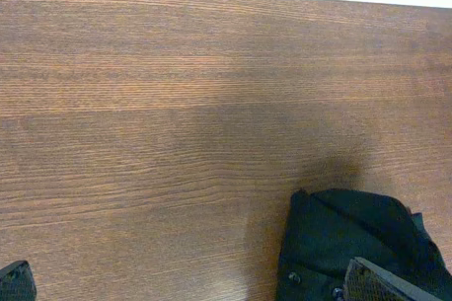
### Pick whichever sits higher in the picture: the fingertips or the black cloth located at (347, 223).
the black cloth located at (347, 223)

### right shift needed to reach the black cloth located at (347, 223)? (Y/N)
Y

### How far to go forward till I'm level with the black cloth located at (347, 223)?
approx. 18.0 centimetres

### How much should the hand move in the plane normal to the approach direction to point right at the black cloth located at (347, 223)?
15.0 centimetres to the right and 11.5 centimetres down

